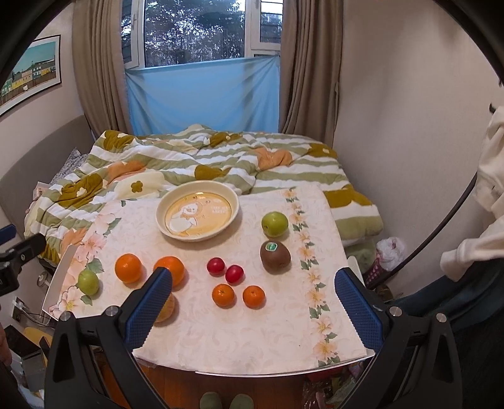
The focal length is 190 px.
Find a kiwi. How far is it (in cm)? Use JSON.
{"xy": [275, 255], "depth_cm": 33.2}
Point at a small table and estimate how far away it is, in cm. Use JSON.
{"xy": [283, 370], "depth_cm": 21.5}
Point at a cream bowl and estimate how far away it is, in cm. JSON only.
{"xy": [197, 215], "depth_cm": 44.9}
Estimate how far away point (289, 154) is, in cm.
103.4
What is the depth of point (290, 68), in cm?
107.4
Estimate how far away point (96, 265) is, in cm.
32.9
